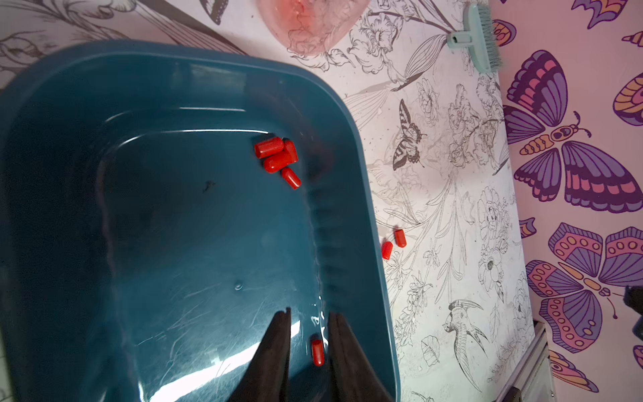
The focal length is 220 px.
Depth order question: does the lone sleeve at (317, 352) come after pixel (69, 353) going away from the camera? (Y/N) Y
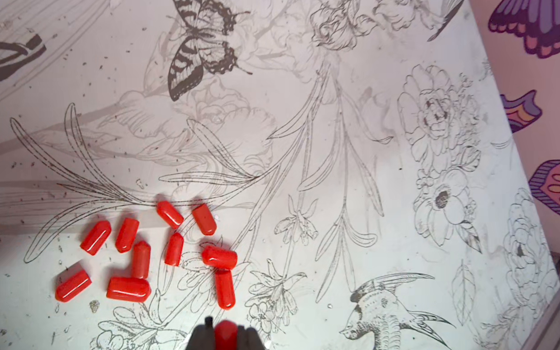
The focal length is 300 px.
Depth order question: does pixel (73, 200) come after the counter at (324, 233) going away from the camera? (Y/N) N
